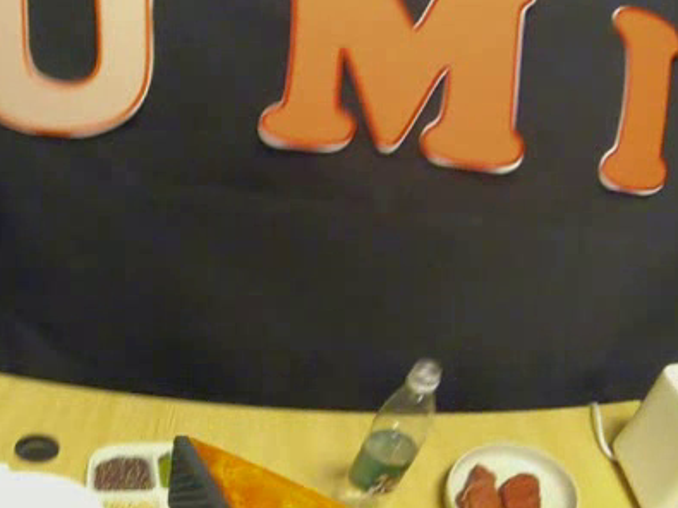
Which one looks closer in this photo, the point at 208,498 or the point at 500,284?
the point at 208,498

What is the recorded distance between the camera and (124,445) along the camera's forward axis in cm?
62.2

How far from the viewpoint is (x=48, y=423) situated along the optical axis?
63.4cm

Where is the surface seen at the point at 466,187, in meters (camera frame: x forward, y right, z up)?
(0.707, 0.173, 0.090)

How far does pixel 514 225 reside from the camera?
0.725 metres

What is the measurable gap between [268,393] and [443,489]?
33.1cm

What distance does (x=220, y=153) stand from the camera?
682 mm

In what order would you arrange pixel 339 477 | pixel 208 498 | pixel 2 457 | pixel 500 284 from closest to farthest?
1. pixel 208 498
2. pixel 2 457
3. pixel 339 477
4. pixel 500 284

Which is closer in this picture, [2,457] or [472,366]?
[2,457]

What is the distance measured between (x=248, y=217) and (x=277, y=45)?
0.252 m

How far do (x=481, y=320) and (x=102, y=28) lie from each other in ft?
2.222

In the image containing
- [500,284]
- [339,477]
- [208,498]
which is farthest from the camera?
[500,284]

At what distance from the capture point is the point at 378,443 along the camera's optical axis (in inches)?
21.59

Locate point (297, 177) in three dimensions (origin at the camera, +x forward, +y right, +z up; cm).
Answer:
(70.0, -5.1, 10.8)

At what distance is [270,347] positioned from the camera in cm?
80.1

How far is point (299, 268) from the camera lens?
74.9 cm

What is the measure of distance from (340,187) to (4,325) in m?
0.606

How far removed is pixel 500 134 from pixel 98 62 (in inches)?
20.98

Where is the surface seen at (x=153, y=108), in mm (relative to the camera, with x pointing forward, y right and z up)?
(656, -228, 213)

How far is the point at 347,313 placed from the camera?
2.549 feet

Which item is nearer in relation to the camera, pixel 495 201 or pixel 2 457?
pixel 2 457

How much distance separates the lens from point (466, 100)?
666 mm

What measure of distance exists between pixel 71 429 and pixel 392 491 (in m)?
0.428
